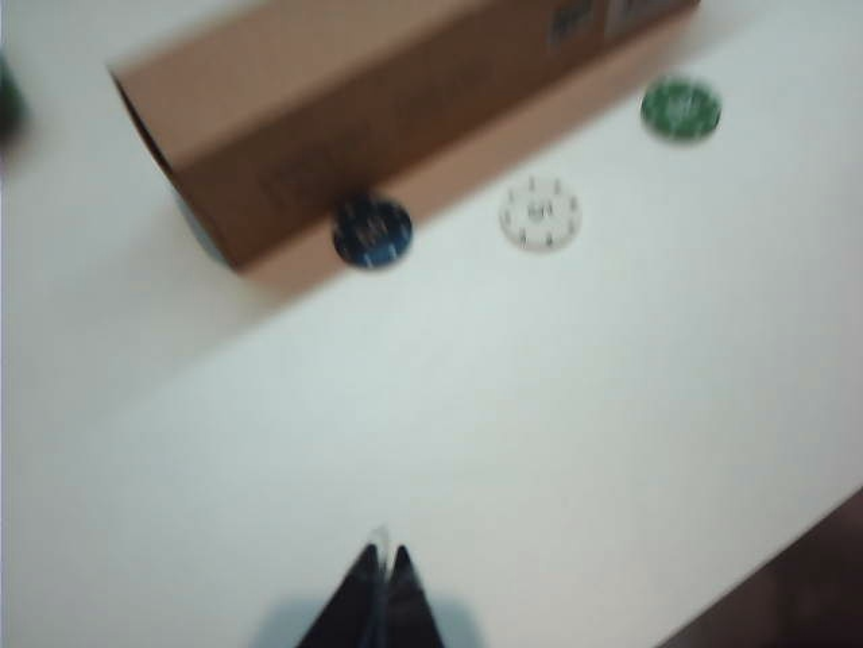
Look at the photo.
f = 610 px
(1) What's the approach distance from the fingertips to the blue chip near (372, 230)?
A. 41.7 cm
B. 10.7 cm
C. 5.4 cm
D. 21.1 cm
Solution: D
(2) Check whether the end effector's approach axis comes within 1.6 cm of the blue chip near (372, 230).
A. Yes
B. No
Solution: B
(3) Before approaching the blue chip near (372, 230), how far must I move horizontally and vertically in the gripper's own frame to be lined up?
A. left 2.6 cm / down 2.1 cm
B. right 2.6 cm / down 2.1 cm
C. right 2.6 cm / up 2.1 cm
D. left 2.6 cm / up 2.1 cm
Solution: A
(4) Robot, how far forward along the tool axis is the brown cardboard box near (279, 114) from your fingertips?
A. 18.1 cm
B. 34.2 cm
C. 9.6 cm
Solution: A
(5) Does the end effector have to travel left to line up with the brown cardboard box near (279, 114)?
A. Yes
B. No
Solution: A
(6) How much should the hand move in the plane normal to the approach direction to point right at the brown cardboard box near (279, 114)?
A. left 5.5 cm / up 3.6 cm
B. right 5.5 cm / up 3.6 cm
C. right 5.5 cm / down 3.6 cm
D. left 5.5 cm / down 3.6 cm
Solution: A
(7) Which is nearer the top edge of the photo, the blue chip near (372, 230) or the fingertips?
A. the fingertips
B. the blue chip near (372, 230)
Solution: B
